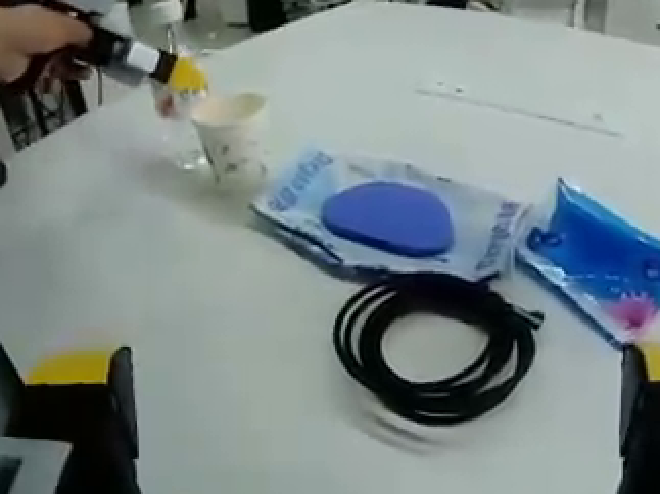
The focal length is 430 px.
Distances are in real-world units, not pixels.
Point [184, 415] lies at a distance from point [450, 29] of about 879 millimeters.
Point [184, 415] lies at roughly 239 millimeters from the camera.
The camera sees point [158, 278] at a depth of 328 millimeters.
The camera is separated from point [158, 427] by 231 millimeters.
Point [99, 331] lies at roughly 288 millimeters from the camera.
